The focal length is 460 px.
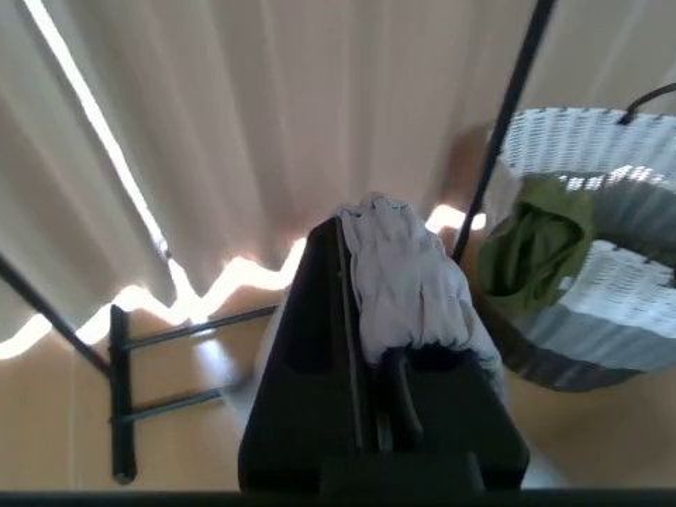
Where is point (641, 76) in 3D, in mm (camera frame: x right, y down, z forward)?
(640, -374, 996)

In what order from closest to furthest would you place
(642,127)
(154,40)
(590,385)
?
(154,40) → (642,127) → (590,385)

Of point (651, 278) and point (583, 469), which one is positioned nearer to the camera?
point (651, 278)

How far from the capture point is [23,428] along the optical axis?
920mm

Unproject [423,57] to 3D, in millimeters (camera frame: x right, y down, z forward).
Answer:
(144, -335, 791)

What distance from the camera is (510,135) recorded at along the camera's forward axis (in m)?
0.827

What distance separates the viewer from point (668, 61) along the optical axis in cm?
99.0

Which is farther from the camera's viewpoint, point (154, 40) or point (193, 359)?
point (193, 359)

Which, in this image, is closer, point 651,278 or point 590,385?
point 651,278

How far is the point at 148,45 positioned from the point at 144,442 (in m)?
0.741

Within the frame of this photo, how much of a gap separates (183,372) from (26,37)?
2.271 ft

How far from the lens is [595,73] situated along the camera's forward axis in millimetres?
939

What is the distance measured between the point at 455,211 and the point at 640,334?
52.9 centimetres

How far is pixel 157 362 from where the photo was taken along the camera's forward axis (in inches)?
39.82

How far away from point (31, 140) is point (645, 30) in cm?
112.1

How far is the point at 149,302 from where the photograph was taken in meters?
1.079

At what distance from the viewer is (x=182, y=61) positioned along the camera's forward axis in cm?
66.8

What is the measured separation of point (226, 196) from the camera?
0.897 meters

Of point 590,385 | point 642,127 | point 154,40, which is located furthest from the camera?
point 590,385

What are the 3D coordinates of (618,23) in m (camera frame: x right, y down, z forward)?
(0.512, -0.422, 0.859)

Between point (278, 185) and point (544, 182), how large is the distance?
50.6 centimetres

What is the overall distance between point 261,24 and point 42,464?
914 mm

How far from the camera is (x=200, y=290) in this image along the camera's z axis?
3.525 feet
